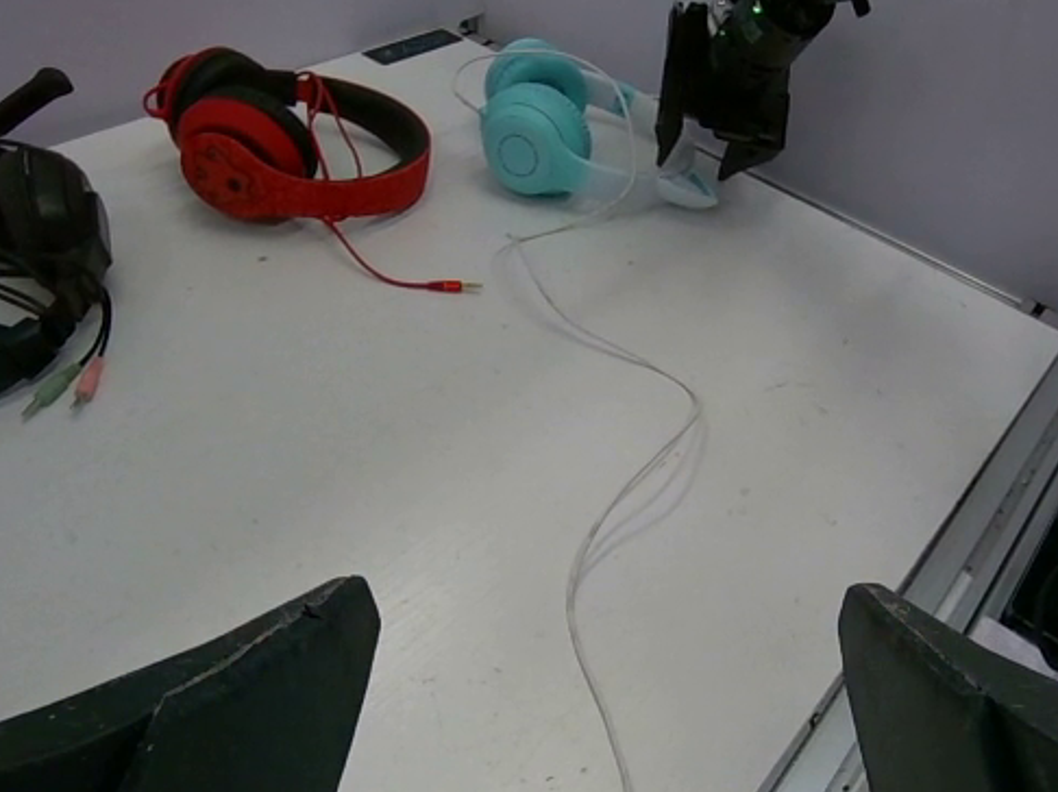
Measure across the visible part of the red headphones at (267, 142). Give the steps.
True size ≈ 20.1 cm
Opposite edges: (146, 109), (423, 186)
Size in pixels = √((423 − 146)² + (186 − 109)²) = 288 px
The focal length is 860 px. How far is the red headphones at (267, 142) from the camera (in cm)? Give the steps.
Depth = focal length × true size / size in pixels = 860 × 20.1 / 288 = 60.0 cm
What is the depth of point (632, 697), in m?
0.423
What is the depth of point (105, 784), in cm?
7.7
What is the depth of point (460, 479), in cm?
49.7
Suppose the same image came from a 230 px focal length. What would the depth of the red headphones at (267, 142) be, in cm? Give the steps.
Depth = focal length × true size / size in pixels = 230 × 20.1 / 288 = 16.1 cm
